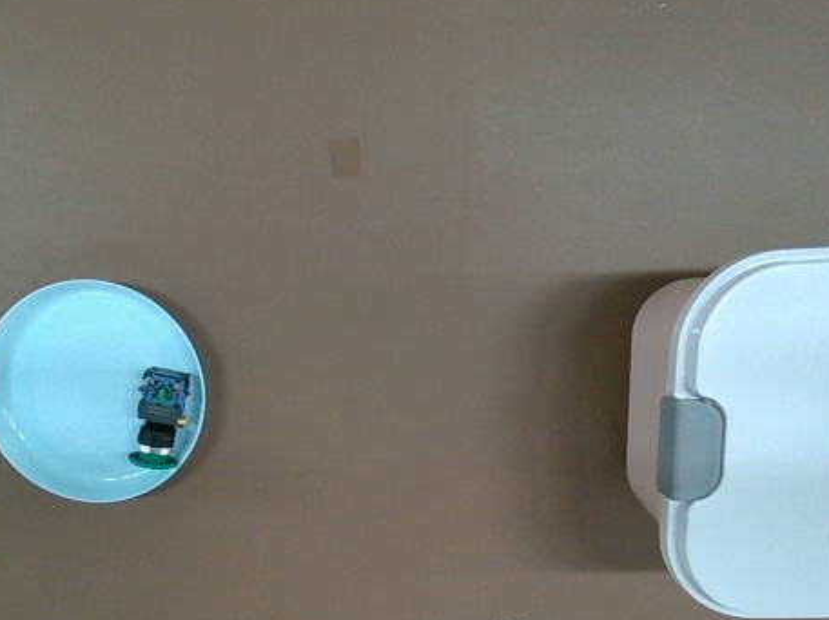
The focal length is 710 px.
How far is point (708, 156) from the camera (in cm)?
54.0
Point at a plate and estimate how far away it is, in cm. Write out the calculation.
Pixel: (68, 354)
Edge pixels: (91, 280), (91, 501)
Apparent span = 501 - 280 = 221 px
Physical span ≈ 18.2 cm
Depth = focal length × physical span / apparent span = 710 × 18.2 / 221 = 58.5 cm
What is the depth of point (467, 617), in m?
0.61
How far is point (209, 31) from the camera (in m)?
0.53
